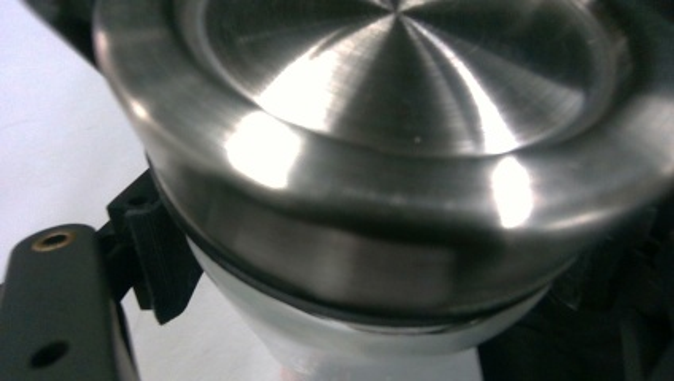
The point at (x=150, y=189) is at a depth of eight centimetres.
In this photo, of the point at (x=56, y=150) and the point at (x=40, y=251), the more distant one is the point at (x=56, y=150).
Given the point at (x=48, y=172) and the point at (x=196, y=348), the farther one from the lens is the point at (x=48, y=172).
